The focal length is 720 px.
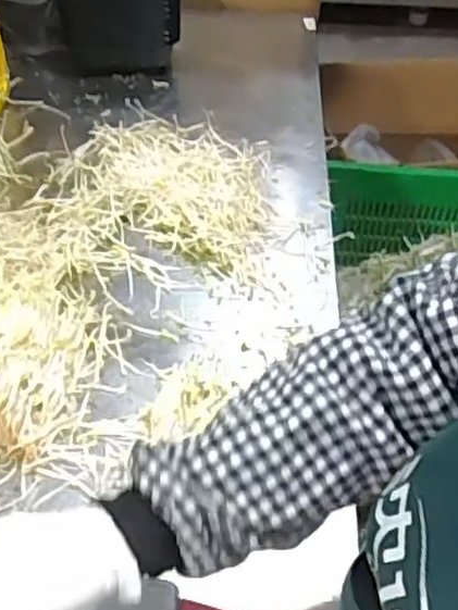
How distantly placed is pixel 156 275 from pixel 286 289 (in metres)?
0.152

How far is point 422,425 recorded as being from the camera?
396 millimetres

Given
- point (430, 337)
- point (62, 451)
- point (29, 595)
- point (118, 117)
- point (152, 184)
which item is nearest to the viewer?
point (29, 595)

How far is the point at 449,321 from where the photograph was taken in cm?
37.9

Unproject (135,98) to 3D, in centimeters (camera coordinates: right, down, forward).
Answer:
(-14.8, -32.8, 111.5)

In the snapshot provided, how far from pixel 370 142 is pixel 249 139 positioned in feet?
3.393

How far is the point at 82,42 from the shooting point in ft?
3.604

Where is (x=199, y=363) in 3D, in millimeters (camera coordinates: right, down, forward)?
(-31, 60, 757)

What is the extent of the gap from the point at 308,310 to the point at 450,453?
52.0cm

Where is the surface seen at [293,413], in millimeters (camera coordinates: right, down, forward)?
(33, 56, 390)

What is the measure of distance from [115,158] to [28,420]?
43.6 centimetres

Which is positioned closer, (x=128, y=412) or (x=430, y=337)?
(x=430, y=337)

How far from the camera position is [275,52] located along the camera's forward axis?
51.32 inches

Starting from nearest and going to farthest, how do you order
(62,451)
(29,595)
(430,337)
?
(29,595), (430,337), (62,451)

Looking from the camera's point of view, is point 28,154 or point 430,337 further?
point 28,154

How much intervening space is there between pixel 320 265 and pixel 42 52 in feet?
2.182

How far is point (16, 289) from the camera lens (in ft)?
2.569

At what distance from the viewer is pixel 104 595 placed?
14.40 inches

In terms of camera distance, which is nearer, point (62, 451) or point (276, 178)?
point (62, 451)

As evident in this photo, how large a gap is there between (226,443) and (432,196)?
119.4 cm

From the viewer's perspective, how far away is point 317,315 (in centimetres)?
81.7

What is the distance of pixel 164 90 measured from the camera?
3.724 feet

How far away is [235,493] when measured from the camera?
38.5 centimetres
